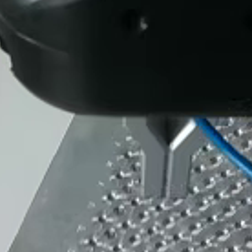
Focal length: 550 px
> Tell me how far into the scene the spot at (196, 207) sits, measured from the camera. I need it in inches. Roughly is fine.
16 inches
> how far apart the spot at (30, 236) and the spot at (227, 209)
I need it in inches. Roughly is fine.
6 inches
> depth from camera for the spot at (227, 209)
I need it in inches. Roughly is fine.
16 inches
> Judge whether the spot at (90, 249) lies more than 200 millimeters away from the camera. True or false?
true
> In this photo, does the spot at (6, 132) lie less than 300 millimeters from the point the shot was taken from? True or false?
false
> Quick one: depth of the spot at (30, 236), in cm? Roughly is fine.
42 centimeters
